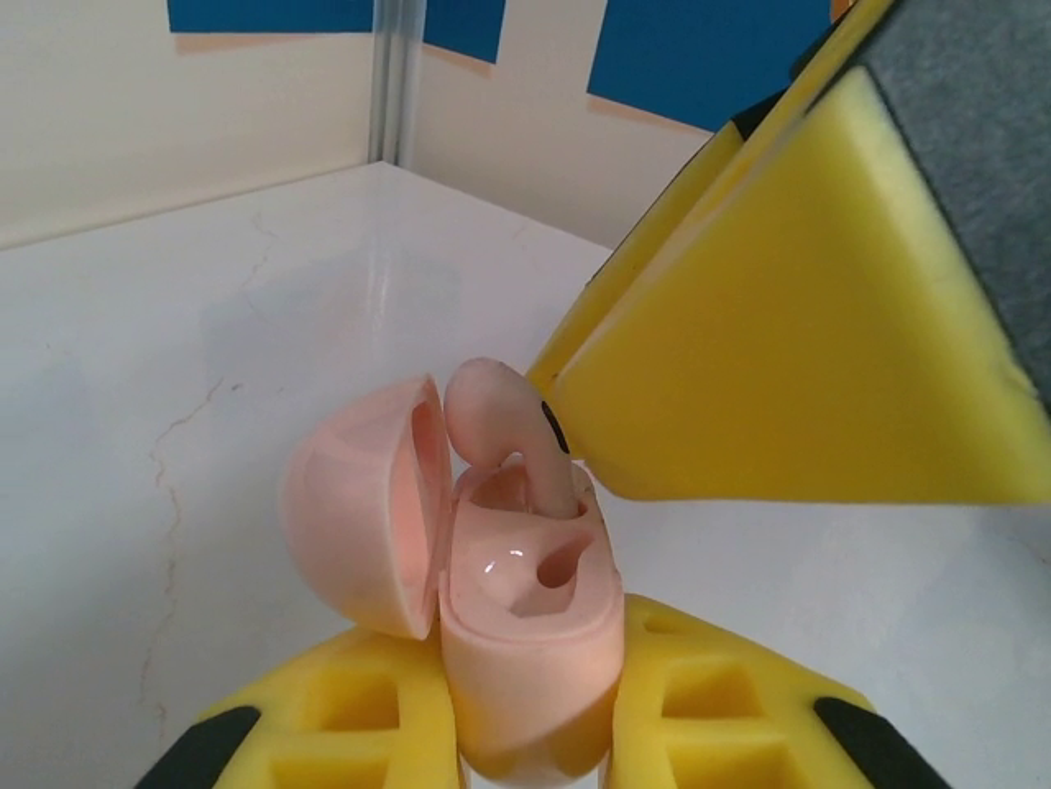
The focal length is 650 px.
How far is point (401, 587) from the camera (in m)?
0.07
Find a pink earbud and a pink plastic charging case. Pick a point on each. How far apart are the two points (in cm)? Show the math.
Pink earbud: at (498, 418), depth ≈ 8.5 cm
Pink plastic charging case: at (523, 587), depth ≈ 7.7 cm
Difference across the image ≈ 2.0 cm
Depth difference = 8.5 - 7.7 = 0.8 cm
Total distance = sqrt(difference across the image^2 + depth difference^2) = sqrt(2.0^2 + 0.8^2) = 2.2 cm
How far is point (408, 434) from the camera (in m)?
0.08
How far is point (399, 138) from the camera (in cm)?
78.0
